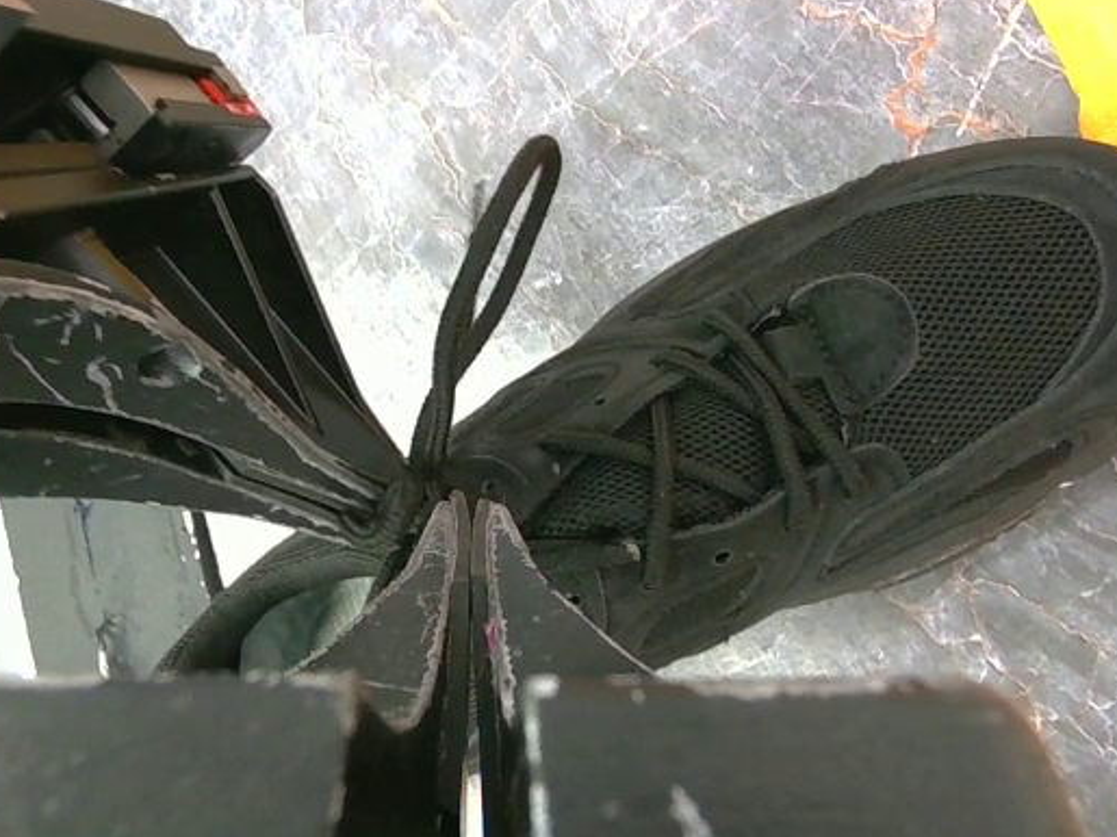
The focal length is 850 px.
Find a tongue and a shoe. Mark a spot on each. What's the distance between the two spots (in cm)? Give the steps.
Tongue: at (844, 339), depth ≈ 17.7 cm
Shoe: at (859, 384), depth ≈ 17.4 cm
Difference in the image plane ≈ 1.0 cm
Depth difference = 17.7 - 17.4 = 0.3 cm
Total distance = √(difference in the image plane² + depth difference²) = √(1.0² + 0.3²) = 1.0 cm
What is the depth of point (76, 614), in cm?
38.4
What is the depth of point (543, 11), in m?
0.30
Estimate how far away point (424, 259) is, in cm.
31.8
